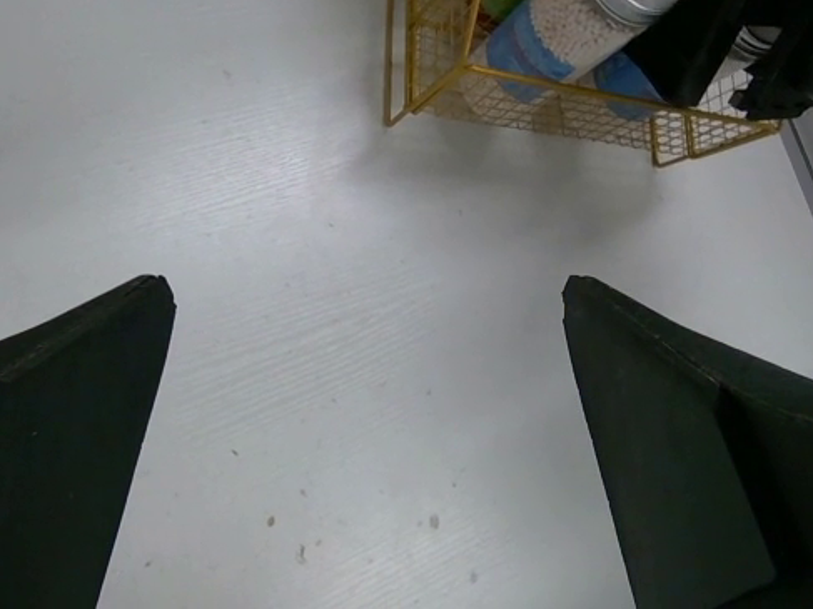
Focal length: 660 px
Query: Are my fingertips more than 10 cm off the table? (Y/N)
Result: Y
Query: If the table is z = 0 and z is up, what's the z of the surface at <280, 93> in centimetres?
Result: 0.0
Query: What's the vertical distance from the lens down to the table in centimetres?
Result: 41.7
